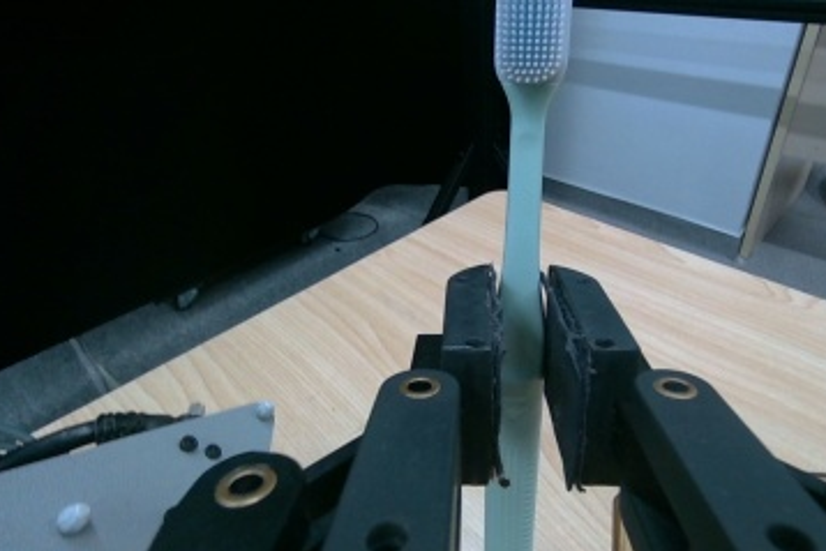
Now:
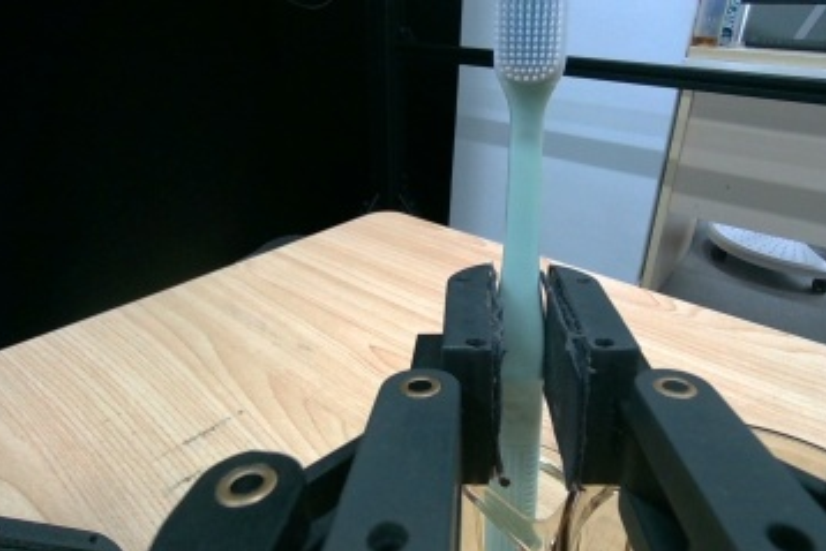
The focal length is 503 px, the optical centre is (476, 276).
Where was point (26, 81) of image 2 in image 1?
[168, 60]
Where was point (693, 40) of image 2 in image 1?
out of view
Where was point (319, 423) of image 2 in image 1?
hidden
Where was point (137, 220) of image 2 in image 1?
[260, 178]
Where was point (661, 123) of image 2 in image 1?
[781, 56]
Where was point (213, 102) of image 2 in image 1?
[319, 62]
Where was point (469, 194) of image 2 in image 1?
[564, 139]
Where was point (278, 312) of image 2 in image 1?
[421, 300]
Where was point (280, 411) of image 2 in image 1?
hidden
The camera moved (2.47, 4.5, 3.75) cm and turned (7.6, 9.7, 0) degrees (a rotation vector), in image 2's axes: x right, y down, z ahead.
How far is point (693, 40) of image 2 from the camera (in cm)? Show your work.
Same point in image 1: out of view, so can't triangulate
Depth by eye ≈ 113.5 cm
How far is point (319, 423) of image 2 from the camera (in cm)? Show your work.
Same point in image 1: hidden, so can't triangulate
Depth by eye ≈ 24.1 cm
